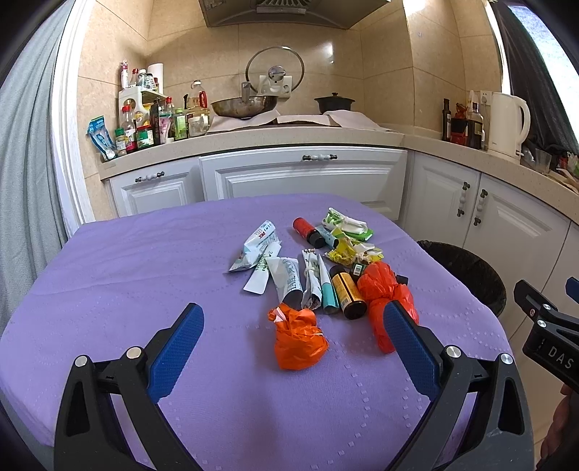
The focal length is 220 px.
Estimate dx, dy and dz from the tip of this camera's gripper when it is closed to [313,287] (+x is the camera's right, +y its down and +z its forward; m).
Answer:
(0.021, 0.009, 0.089)

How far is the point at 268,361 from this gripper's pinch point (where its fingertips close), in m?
0.078

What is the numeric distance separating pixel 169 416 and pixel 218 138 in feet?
2.359

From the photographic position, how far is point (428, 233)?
2.504ft

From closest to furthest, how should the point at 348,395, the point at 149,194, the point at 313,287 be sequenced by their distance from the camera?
1. the point at 348,395
2. the point at 313,287
3. the point at 149,194

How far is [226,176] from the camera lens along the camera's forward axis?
0.672 meters

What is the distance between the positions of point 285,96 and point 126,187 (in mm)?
946

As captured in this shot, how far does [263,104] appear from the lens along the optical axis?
800 millimetres

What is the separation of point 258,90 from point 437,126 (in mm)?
957

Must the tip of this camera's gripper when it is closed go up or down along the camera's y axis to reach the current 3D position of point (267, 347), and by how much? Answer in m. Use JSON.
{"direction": "down", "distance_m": 0.057}

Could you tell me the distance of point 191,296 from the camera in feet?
0.782

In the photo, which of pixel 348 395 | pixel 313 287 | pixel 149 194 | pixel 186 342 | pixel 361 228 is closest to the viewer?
pixel 186 342

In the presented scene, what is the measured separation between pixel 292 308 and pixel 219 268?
138 millimetres

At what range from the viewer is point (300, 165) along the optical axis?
70.6 centimetres

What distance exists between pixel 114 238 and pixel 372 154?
0.838 m

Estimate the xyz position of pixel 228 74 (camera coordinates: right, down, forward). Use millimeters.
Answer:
(-358, -949, 948)

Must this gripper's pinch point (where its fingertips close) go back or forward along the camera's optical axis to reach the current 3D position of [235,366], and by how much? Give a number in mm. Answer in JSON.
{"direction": "forward", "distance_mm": 32}

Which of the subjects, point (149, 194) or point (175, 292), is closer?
point (175, 292)

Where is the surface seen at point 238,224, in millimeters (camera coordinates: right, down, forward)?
(-102, -35, 409)

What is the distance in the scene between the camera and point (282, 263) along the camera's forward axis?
0.843 feet

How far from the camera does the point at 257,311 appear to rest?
8.68 inches

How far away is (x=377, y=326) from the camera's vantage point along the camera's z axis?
168 millimetres

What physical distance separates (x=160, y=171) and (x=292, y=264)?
0.660 metres

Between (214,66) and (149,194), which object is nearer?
(149,194)

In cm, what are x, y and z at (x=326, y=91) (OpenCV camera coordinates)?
(20.8, -91.8, 110.1)

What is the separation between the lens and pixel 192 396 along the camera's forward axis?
0.133 metres
